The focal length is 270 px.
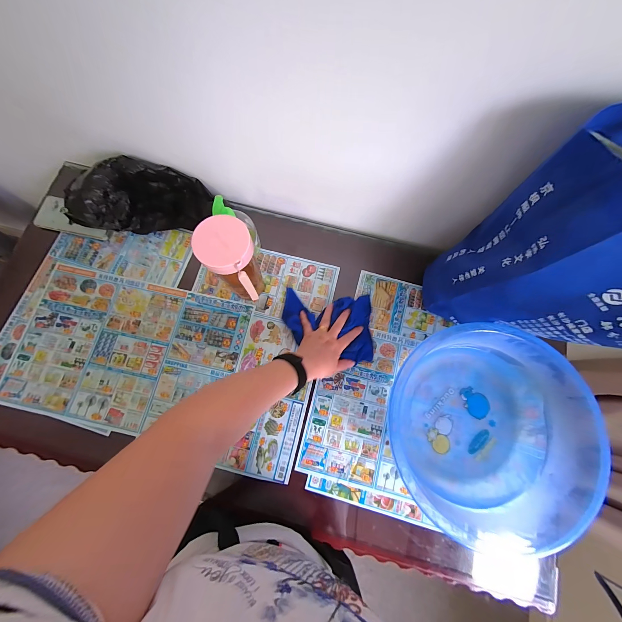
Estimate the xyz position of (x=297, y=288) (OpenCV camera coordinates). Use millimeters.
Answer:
(-28, -47, 582)

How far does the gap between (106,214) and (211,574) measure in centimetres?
63.9

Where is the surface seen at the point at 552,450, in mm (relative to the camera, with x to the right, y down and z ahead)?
(411, 237, 460)

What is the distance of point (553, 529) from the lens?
0.394m

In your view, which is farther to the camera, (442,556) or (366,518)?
(366,518)

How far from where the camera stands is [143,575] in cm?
17.4

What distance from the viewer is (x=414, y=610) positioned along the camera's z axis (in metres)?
1.040

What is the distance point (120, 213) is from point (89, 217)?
2.16 inches

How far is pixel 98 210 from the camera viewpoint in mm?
548

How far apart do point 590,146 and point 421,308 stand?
35.1 cm

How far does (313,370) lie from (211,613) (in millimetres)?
294

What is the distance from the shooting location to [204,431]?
0.903 feet

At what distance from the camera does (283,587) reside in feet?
0.638

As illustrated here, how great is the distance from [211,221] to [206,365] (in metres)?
0.290

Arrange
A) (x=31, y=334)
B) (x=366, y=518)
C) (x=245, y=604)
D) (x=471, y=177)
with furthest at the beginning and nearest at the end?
1. (x=471, y=177)
2. (x=366, y=518)
3. (x=31, y=334)
4. (x=245, y=604)

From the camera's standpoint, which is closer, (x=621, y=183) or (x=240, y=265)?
(x=621, y=183)

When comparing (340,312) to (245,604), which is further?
(340,312)

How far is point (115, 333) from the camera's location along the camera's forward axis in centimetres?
55.7

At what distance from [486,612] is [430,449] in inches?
41.85

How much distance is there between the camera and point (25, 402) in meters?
0.523

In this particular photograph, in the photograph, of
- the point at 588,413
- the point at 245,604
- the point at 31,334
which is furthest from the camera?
the point at 31,334

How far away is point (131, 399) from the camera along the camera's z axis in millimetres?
523

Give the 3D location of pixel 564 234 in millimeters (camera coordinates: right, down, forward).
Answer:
(280, -84, 299)
